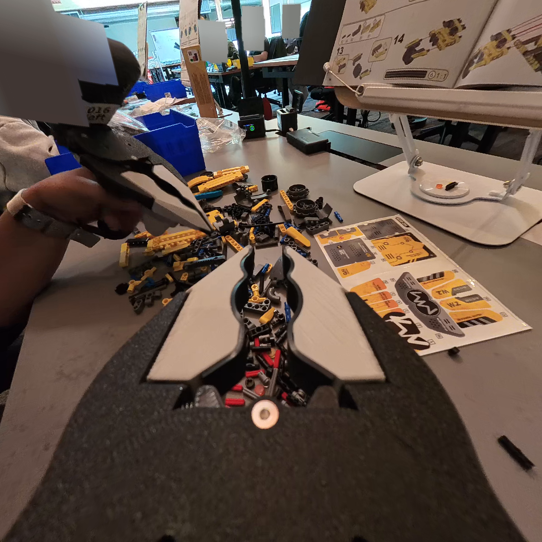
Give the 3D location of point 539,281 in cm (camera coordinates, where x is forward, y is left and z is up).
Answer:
(22.2, -26.3, -1.0)

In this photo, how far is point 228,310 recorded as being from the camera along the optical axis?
0.283 ft

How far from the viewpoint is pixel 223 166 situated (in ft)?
1.792

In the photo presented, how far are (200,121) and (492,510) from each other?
0.779 m

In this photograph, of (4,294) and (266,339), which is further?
(4,294)

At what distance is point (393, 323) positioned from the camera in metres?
0.211

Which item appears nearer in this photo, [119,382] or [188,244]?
[119,382]

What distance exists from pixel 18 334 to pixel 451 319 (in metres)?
0.514

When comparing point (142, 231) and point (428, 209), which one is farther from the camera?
point (142, 231)

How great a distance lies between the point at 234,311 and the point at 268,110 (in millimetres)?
4088

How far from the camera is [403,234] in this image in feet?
0.970

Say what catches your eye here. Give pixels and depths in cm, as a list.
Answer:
- open instruction booklet (439, 44): 21.6 cm
- white book stand (439, 205): 32.4 cm
- sticker sheet (410, 278): 24.4 cm

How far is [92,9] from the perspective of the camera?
4160 mm

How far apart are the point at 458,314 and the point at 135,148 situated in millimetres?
375

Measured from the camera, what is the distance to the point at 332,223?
33.1 centimetres

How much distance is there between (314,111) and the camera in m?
3.635

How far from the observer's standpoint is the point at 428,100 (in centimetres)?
22.8

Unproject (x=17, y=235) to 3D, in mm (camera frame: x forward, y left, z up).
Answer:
(272, 304, 42)
